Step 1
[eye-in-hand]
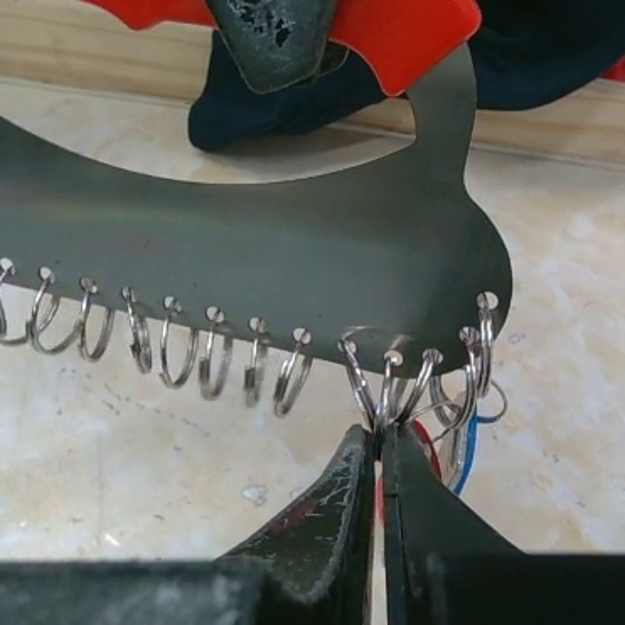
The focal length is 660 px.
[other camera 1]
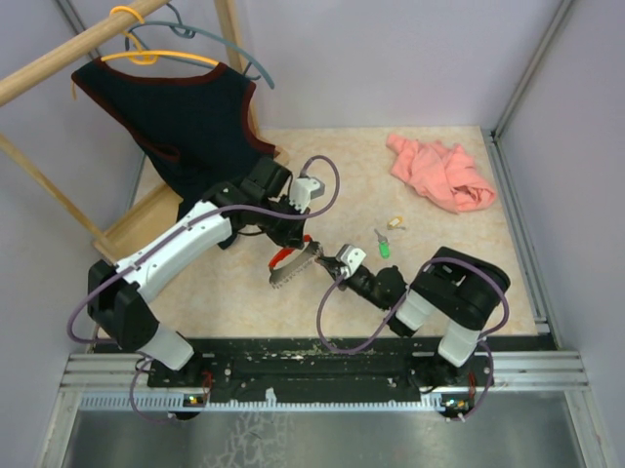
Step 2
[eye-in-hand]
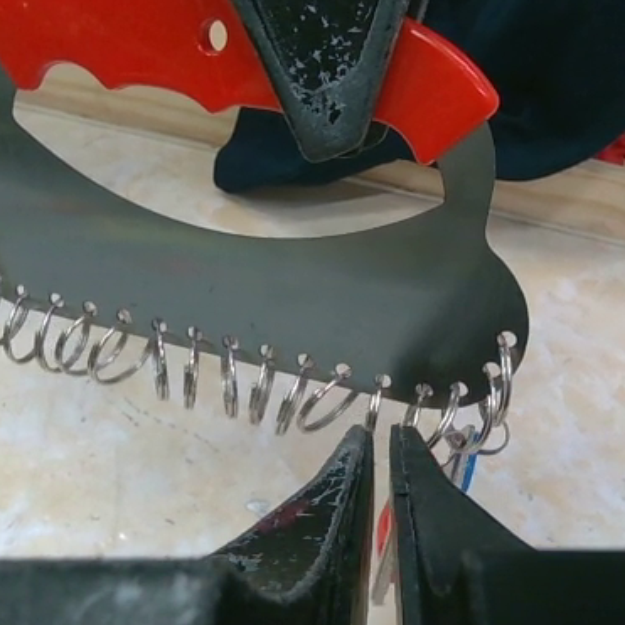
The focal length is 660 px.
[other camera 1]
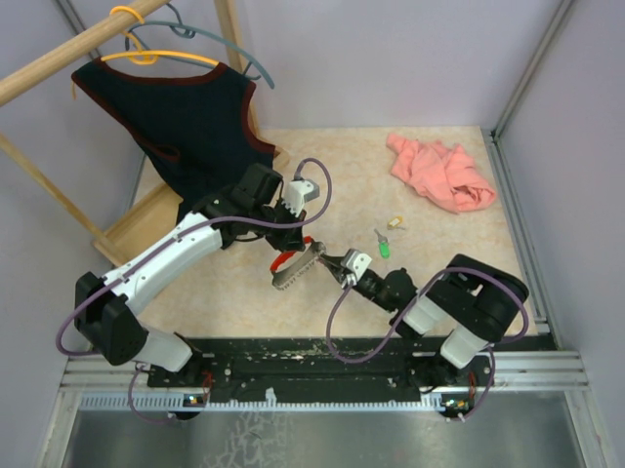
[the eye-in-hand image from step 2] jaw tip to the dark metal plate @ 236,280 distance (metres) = 0.052
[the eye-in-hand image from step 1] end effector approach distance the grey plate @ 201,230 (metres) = 0.025
